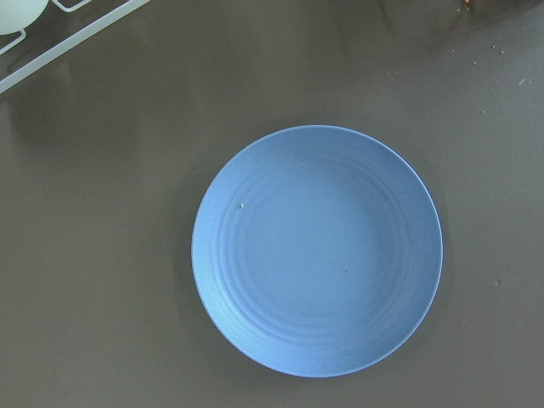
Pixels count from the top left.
Q1. I'm checking: pixel <59, 246> further than 17 centimeters from the camera?
A1. Yes.

Q2. From this vantage point, how far off is pixel <279, 274>, in centimetres?
A2. 37.5

Q3. Depth to the plate @ <317, 250>, please. Use centimetres.
A3. 37.7

Q4. Is the gap between the camera and pixel <187, 357> smaller than 90 centimeters?
A4. Yes.

Q5. What's the length of the vector from the plate @ <317, 250> to pixel <187, 357>, in centimetres?
A5. 16.0

